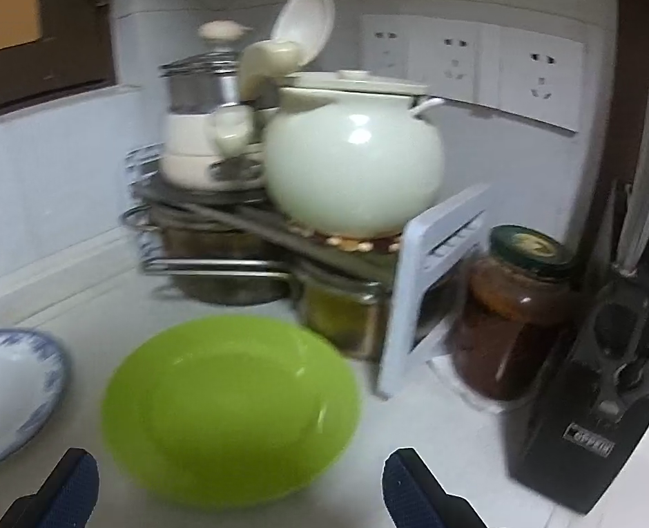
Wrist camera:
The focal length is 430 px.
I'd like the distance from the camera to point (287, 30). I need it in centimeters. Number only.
37.5
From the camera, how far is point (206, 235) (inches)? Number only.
17.1
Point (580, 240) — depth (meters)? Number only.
0.362
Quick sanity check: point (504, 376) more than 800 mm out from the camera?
no
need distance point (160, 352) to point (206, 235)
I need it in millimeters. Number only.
132
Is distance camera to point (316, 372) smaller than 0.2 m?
no
